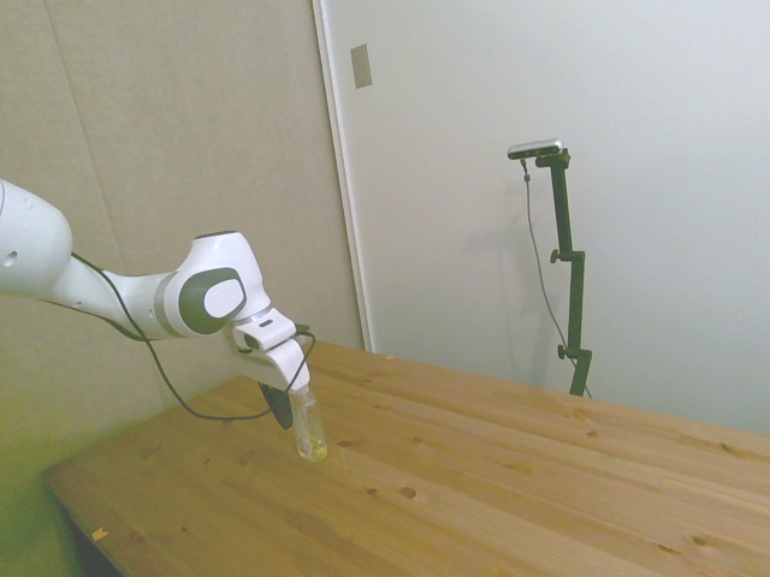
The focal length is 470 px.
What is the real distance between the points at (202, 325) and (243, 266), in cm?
11.6
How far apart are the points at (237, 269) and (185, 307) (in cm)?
10.5
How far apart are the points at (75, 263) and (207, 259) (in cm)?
15.6
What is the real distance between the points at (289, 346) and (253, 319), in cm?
7.0
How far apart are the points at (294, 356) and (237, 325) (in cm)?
9.8
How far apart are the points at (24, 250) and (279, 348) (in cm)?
34.1
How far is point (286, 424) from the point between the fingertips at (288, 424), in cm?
1.3
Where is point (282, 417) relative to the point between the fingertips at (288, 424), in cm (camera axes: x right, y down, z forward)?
-0.5, -1.9, -2.3
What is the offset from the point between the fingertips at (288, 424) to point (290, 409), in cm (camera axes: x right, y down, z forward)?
0.7, -3.1, -1.4
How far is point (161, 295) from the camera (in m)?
0.626
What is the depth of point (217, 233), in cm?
69.0
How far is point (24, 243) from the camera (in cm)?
44.0
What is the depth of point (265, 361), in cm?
74.1
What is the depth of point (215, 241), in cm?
68.0
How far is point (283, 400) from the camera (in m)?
0.792
